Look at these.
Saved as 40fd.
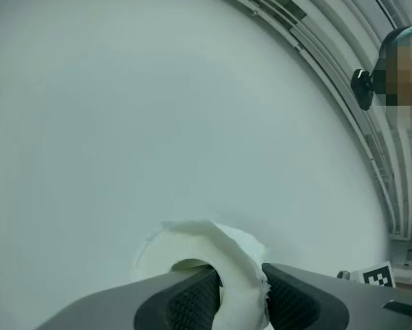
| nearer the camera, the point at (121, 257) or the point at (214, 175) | point at (121, 257) |
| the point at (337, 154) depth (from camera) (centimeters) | 86.8 |
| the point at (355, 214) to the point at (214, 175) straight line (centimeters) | 133.9 |
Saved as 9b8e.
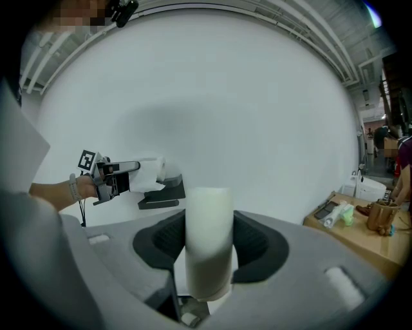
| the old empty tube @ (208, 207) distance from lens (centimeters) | 8.8 |
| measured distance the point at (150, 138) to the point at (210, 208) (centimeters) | 37.4 |
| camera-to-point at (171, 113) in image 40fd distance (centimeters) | 49.9 |
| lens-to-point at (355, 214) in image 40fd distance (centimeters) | 81.0 |
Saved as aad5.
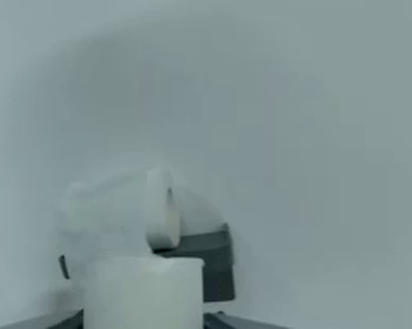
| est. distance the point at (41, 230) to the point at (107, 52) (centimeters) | 28.7 |
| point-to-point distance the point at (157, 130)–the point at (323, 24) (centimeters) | 25.3 |
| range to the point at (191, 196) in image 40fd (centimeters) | 44.0 |
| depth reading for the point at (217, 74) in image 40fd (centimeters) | 62.2 |
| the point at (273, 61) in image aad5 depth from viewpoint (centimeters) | 29.6 |
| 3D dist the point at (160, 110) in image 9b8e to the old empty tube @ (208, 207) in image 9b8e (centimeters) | 41.4 |
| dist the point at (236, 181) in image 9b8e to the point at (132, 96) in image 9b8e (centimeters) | 60.3 |
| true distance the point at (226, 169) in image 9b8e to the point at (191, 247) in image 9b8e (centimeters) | 30.2 |
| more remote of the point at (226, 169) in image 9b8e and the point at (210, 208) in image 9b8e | point at (226, 169) in image 9b8e |
